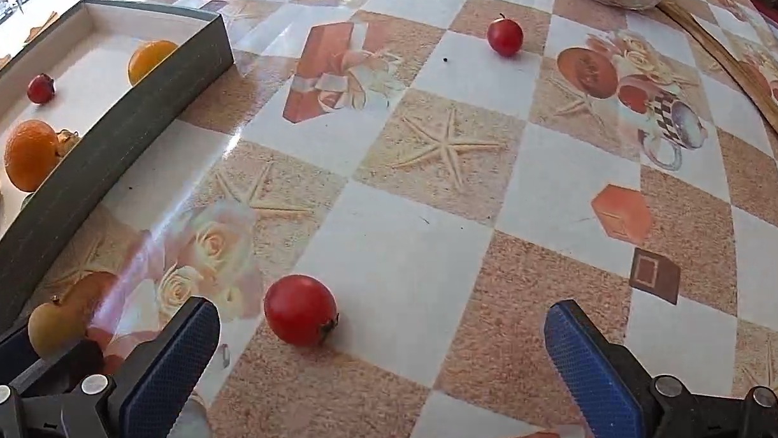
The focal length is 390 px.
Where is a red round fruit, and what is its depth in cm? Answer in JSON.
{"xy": [299, 308], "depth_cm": 11.3}
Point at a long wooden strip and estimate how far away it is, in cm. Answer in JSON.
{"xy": [703, 35], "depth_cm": 23.7}
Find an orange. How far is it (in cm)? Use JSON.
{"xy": [151, 52], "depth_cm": 18.6}
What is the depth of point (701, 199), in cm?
15.0
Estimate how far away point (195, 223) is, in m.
0.154
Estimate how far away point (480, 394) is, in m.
0.111
